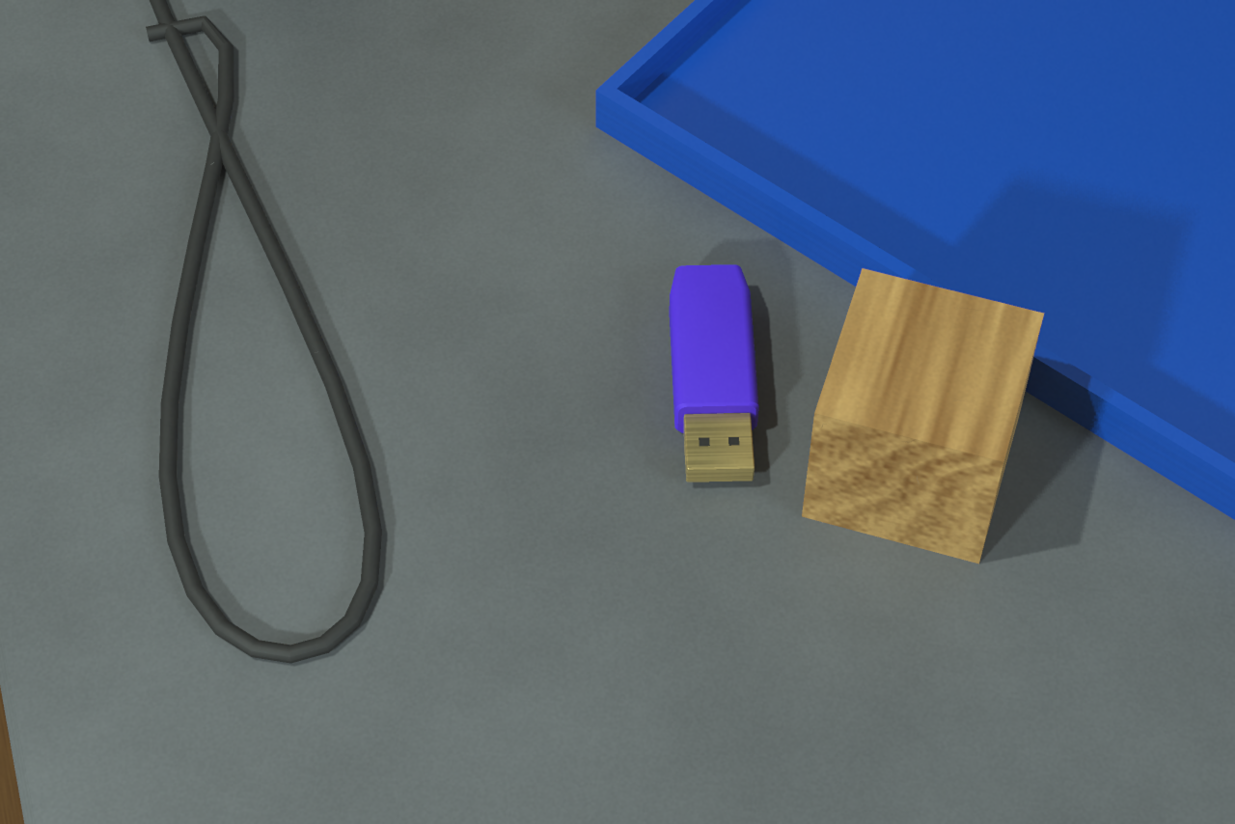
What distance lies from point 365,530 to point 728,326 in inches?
3.00

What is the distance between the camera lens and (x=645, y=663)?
0.411 meters

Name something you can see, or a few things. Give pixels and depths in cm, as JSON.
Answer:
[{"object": "plug", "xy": [714, 371], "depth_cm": 43.4}]

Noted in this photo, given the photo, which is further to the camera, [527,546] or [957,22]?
[957,22]

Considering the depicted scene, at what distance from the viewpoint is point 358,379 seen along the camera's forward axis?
44.4 centimetres

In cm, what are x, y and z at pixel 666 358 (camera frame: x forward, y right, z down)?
(44.7, 0.9, -1.0)

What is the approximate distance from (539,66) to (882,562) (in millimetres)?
133

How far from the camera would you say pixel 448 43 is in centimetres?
49.3

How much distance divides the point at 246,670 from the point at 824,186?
0.483 feet

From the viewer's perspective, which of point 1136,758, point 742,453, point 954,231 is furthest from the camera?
point 954,231

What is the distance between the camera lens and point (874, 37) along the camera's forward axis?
0.490 metres

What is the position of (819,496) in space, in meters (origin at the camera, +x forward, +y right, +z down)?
(0.421, 0.035, 0.015)

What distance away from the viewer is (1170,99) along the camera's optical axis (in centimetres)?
48.1

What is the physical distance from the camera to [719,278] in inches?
17.60

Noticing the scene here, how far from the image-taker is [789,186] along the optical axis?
18.40 inches

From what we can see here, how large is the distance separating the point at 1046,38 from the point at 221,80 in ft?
0.548

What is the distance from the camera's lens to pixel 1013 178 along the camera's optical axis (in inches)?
18.46

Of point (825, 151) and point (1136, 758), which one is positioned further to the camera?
point (825, 151)
